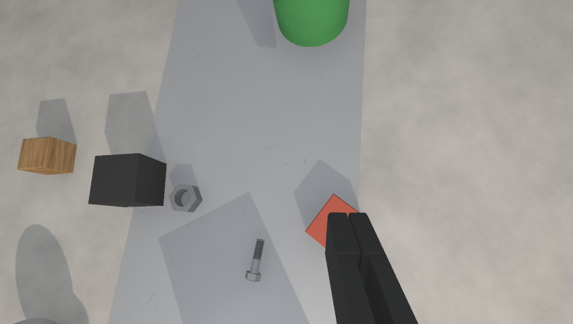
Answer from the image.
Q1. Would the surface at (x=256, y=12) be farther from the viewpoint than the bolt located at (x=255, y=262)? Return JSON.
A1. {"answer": true}

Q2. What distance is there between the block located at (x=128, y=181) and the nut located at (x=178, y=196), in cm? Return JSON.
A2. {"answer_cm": 4.8}

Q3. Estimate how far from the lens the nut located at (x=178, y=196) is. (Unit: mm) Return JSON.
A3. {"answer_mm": 268}

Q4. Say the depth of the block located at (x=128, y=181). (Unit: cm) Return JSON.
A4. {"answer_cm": 23.7}

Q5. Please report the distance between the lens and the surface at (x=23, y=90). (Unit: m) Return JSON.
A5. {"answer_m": 0.338}

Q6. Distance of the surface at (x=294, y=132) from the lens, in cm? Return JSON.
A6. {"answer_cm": 27.3}

